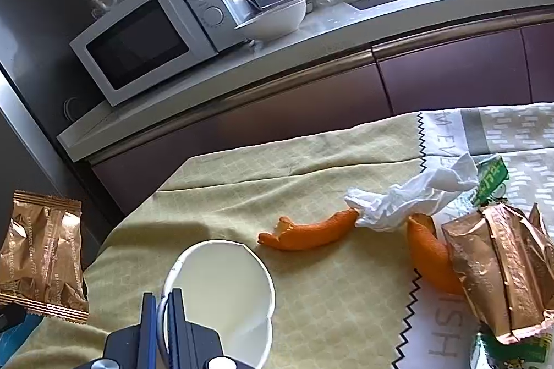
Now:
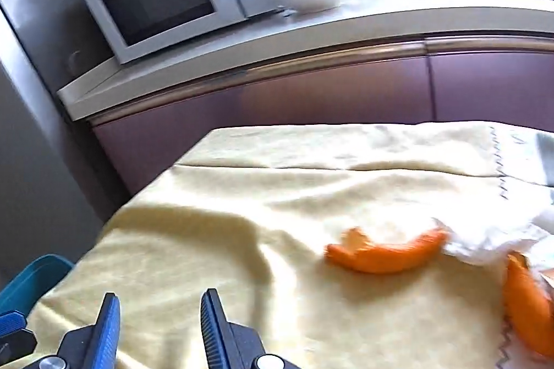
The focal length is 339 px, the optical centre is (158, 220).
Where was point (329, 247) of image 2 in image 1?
[262, 235]
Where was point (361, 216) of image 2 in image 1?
[294, 210]
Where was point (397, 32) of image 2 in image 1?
[351, 44]
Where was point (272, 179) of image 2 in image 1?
[228, 192]
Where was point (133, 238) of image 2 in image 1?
[122, 252]
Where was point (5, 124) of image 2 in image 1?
[12, 168]
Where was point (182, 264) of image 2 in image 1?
[158, 264]
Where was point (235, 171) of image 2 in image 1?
[201, 189]
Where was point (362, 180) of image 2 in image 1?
[298, 181]
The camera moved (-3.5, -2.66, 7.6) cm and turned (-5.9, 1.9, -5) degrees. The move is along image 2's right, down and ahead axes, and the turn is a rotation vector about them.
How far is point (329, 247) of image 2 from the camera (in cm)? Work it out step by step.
Same point in image 1: (262, 235)
Lens distortion: too large to triangulate
Depth by eye ≈ 20.3 cm
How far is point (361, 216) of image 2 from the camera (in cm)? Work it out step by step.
Same point in image 1: (294, 210)
Lens distortion: too large to triangulate
Depth by eye ≈ 22.4 cm
